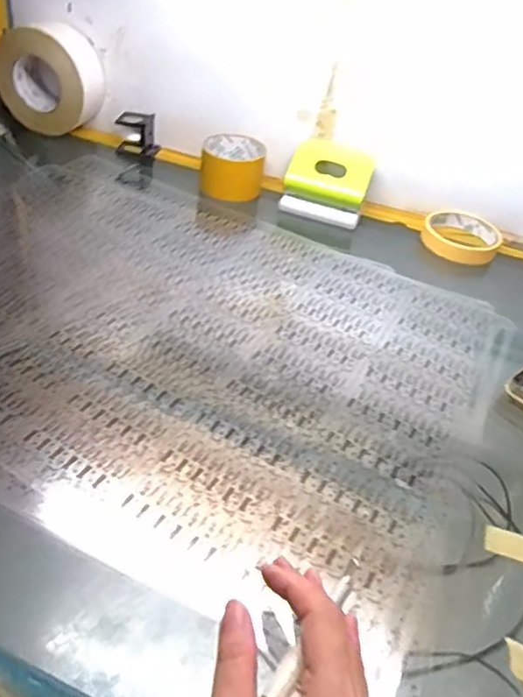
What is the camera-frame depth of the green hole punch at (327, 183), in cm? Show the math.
Edge pixels: (286, 169), (366, 194)
True size across the view ≈ 10.3 cm
Apparent size = √((366 - 286)² + (194 - 169)²) = 84 px
Focal length ≈ 580 px
Depth = focal length · true size / apparent size = 580 · 10.3 / 84 = 71.1 cm
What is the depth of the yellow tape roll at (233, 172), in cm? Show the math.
Edge pixels: (233, 133), (233, 202)
True size across the view ≈ 9.0 cm
Apparent size = 202 - 133 = 69 px
Depth = focal length · true size / apparent size = 580 · 9.0 / 69 = 75.7 cm
